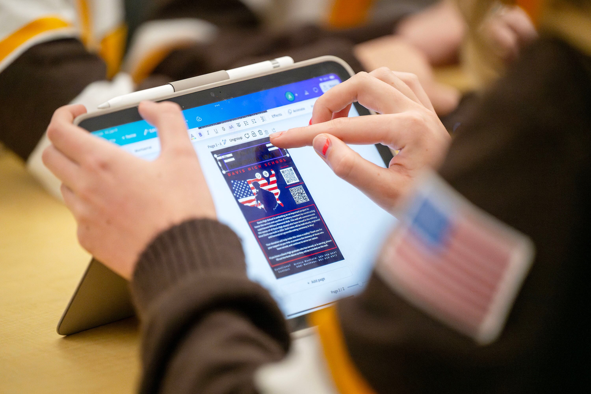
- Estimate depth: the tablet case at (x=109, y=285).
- ~517 millimetres
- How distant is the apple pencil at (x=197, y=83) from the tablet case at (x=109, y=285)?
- ~177 millimetres
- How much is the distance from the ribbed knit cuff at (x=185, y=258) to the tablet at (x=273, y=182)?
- ~133 millimetres
